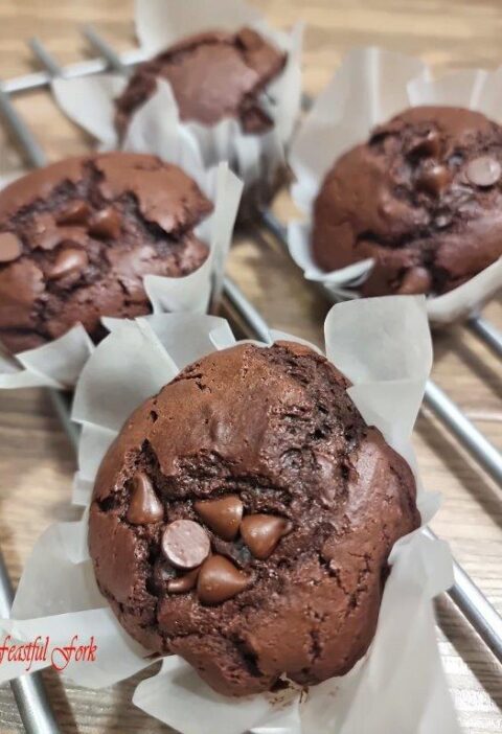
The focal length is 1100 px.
Is the chocolate muffin at pixel (249, 521) more than 10 centimeters in width?
(1) Yes (2) No
2

How wide is the chocolate chip at pixel (220, 580) from the gripper's point of view? Measure in cm.
1.0 centimeters

What's the z-distance of the chocolate muffin at pixel (249, 521) from the camera?
(1) 22.6 centimeters (2) 4.8 centimeters (3) 10.4 centimeters (4) 2.2 centimeters
1

